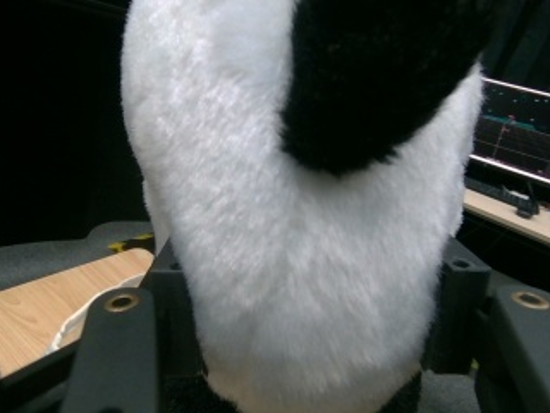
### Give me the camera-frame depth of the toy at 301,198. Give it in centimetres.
6.2 centimetres

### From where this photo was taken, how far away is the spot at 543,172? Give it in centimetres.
162.9 centimetres

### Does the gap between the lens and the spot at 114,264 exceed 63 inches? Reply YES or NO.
NO

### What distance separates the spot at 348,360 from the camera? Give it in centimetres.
6.7 centimetres

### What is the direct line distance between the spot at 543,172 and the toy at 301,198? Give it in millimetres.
1957 millimetres

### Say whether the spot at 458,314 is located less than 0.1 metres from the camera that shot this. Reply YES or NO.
YES

